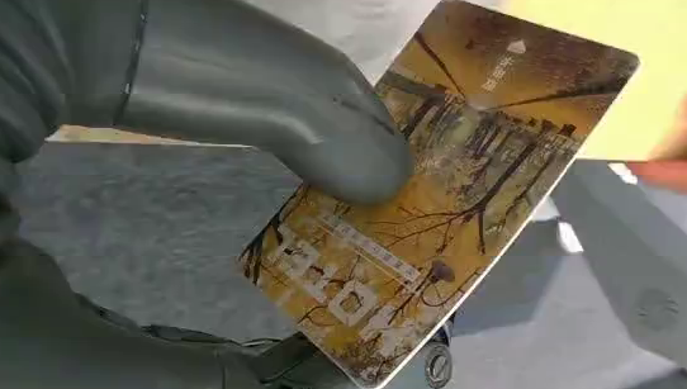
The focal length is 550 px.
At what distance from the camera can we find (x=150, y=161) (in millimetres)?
990

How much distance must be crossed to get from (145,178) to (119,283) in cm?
23.2

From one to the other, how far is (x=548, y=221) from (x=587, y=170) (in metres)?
0.44

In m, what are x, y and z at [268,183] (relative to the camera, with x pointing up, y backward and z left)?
(0.022, -1.124, 0.148)

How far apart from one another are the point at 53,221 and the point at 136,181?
0.477 ft

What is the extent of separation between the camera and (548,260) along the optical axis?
1.77m

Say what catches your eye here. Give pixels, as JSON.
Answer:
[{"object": "yellow-brown card", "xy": [444, 183]}]

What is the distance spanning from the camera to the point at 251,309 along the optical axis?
4.205 ft

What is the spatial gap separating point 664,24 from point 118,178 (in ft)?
2.98

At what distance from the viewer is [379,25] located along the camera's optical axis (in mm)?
157

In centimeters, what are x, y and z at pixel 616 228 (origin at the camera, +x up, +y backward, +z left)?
(-7.3, -112.6, -58.8)

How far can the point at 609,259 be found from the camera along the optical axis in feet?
3.75

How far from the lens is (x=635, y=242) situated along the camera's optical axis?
3.594 feet

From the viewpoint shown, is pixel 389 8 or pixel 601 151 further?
pixel 601 151

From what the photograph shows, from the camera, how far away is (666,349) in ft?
3.46

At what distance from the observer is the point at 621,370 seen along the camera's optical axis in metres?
2.65

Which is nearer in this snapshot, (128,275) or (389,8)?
(389,8)

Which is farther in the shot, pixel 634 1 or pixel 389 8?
pixel 634 1
